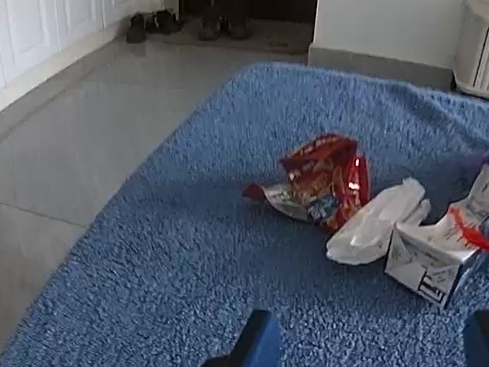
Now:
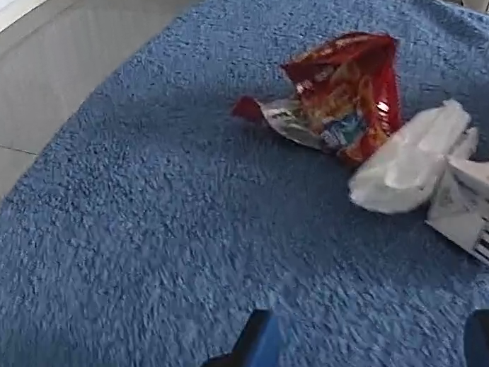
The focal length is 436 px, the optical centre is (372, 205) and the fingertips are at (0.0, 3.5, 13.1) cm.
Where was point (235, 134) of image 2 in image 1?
[245, 210]
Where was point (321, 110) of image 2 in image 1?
[307, 192]
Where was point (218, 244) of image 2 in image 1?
[234, 288]
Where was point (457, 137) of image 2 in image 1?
[414, 206]
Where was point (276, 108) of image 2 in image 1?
[275, 190]
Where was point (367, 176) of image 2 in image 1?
[339, 238]
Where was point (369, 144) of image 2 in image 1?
[342, 216]
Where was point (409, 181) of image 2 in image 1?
[368, 241]
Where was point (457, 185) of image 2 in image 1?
[403, 243]
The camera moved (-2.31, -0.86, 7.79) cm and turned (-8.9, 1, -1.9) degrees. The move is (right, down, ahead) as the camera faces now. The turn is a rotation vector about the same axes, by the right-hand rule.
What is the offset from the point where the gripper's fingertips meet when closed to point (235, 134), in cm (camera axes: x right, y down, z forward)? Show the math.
Same point in image 1: (245, 210)
Lens distortion: small
Corrected for the turn = (245, 210) rotated by (8.9, -1, 1.9) degrees = (236, 137)
Shift in y = 137 - 134 = 3 px, too small to triangulate
Depth by eye: about 22.7 cm
Right of the camera: about -7.5 cm
Down from the camera: about -3.8 cm
From the fingertips = (right, down, depth) - fingertips = (-7.5, -3.8, 22.7) - (0.0, 3.5, 13.1) = (-7.5, -7.3, 9.6) cm
Would the fingertips close on that exact spot? no
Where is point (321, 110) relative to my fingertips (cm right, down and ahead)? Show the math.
Same point in image 1: (307, 192)
Lens distortion: small
Corrected for the turn = (307, 192) rotated by (8.9, -1, 1.9) degrees = (300, 121)
Shift in x = 300 - 321 = -21 px
Pixels from centre = 300 - 372 = -72 px
Depth = (focal length * move right - pixels from centre * move ahead) / shift = (436 * (-2.31) - (-72) * 7.79) / (-21) = (-1007.16 - (-560.88)) / (-21) = -446.28 / (-21) = 21.3 cm
Right of the camera = (x - centre x) * depth / focal length = (321 - 372) * 21.3 / 436 = -2.5 cm
Down from the camera = (y - centre y) * depth / focal length = (110 - 205) * 21.3 / 436 = -4.6 cm
From the fingertips = (right, down, depth) - fingertips = (-2.5, -4.6, 21.3) - (0.0, 3.5, 13.1) = (-2.5, -8.1, 8.2) cm
Would the fingertips close on that exact spot? no
